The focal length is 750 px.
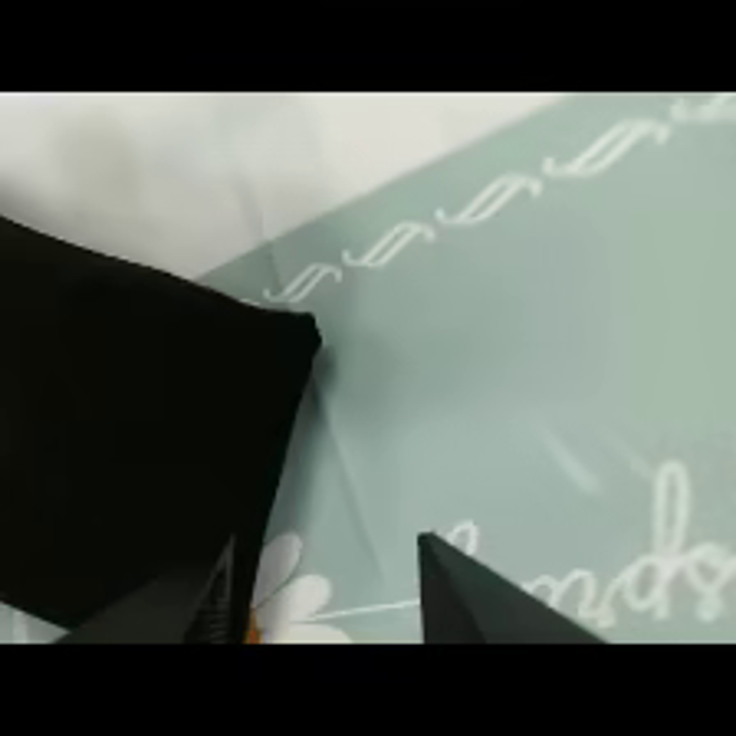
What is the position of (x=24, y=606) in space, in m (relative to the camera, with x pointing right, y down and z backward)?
(-0.133, 0.089, -0.341)

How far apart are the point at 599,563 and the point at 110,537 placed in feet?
0.627

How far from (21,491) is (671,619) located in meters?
0.256

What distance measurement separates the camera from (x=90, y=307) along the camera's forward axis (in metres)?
0.301

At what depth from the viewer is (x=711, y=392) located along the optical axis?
0.656 feet

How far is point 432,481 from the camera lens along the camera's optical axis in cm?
24.7

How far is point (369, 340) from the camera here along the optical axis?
0.253m

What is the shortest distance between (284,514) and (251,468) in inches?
0.84

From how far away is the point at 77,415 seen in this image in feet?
1.016

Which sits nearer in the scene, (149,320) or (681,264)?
(681,264)

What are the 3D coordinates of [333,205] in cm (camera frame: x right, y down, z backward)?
(0.5, -6.9, -25.4)

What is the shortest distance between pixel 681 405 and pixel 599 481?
0.031 m

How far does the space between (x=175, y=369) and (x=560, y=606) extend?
0.159 meters

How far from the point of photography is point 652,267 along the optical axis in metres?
0.204

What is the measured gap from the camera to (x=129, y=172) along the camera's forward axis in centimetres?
30.0

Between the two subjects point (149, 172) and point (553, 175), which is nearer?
point (553, 175)

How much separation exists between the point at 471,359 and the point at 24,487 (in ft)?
0.667

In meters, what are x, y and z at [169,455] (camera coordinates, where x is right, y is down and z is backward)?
(-0.059, 0.018, -0.293)

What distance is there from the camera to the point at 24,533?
0.330m

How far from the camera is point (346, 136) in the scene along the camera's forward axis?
0.818ft

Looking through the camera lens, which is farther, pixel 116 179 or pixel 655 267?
pixel 116 179
